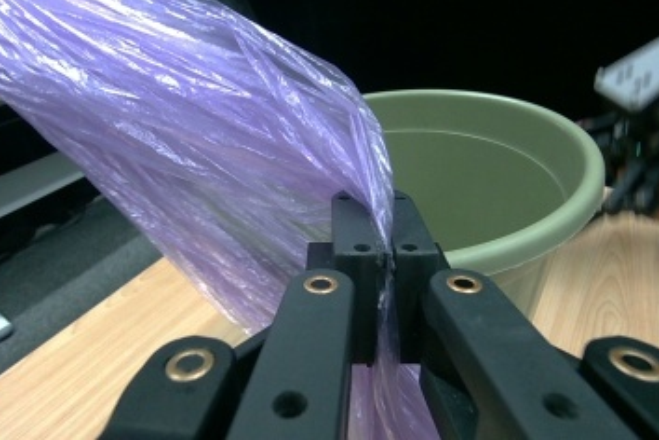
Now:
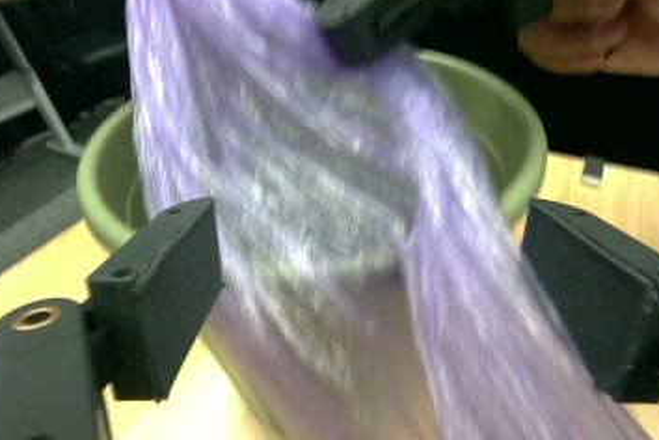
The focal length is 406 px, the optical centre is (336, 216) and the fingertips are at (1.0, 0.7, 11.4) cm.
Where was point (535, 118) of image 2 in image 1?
[590, 142]
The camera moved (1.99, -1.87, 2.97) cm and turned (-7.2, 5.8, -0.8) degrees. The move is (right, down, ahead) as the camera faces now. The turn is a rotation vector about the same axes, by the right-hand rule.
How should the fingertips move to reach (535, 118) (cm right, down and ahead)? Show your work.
Match in image 1: (590, 142)
Lens distortion: small
With the camera's turn undone = (590, 142) rotated by (7.2, -5.8, 0.8) degrees = (544, 97)
Disparity in y = 97 − 118 = -21 px
Pixels from centre = 97 − 216 = -119 px
Depth = (focal length × move down − pixels from centre × move ahead) ÷ disparity = (406 × (-1.87) − (-119) × 2.97) ÷ (-21) = (-759.22 − (-353.43)) ÷ (-21) = -405.79 ÷ (-21) = 19.3 cm
Right of the camera = (x − centre x) × depth ÷ focal length = (535 − 336) × 19.3 ÷ 406 = 9.5 cm
Down from the camera = (y − centre y) × depth ÷ focal length = (118 − 216) × 19.3 ÷ 406 = -4.7 cm
Offset = (right, down, depth) − fingertips = (9.5, -4.7, 19.3) − (1.0, 0.7, 11.4) = (8.5, -5.4, 7.9) cm
Would closing now pinch that exact spot? no
